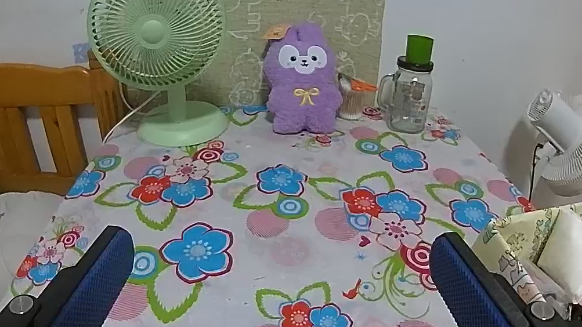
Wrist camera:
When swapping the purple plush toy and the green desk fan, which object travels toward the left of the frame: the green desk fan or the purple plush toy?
The purple plush toy.

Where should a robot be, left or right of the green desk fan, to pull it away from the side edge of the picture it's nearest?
Right.

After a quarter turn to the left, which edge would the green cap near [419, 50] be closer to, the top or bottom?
Top.

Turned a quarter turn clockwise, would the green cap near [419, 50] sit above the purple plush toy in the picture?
No.

